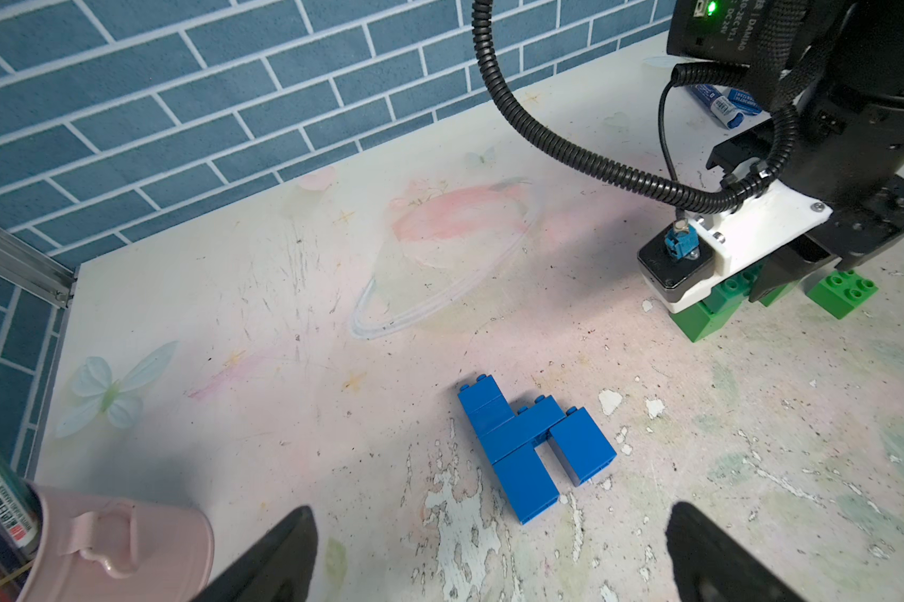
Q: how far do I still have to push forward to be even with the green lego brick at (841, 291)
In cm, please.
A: 21.4
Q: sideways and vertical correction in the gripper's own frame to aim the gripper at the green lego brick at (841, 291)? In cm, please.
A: 29.7 to the right, 3.9 down
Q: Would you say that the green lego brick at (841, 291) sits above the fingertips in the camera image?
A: yes
